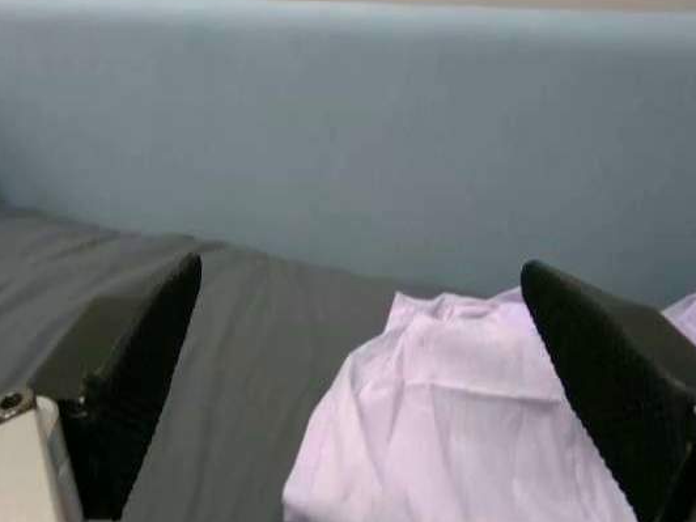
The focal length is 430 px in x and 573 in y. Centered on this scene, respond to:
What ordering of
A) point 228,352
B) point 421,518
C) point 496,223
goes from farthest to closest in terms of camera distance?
point 496,223 > point 228,352 > point 421,518

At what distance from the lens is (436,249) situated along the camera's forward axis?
0.83 meters

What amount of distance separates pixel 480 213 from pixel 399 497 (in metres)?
0.51

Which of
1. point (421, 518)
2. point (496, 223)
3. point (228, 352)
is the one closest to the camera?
point (421, 518)

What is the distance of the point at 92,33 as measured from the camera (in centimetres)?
86.5

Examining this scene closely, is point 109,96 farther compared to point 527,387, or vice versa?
point 109,96

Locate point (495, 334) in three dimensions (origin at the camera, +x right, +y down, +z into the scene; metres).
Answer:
(0.155, 0.058, 0.461)

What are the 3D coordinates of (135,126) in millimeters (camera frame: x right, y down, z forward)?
(-454, -215, 896)

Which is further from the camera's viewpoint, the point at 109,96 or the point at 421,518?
the point at 109,96

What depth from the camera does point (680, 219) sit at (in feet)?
2.42

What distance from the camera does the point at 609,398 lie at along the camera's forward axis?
9.8cm

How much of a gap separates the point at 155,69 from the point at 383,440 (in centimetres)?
73.9

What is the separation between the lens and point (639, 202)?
0.74 m

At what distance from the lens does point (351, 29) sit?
0.77 m

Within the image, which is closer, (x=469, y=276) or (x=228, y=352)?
(x=228, y=352)

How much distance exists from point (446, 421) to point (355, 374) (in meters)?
0.11

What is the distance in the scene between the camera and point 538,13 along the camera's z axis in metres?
0.74

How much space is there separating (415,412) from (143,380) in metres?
0.38

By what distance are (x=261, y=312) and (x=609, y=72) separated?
62.3 centimetres

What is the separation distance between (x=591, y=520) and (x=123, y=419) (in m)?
0.42

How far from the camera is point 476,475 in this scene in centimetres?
40.8

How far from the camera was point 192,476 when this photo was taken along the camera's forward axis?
41.7cm

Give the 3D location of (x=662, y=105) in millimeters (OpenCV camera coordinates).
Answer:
(496, -184, 707)
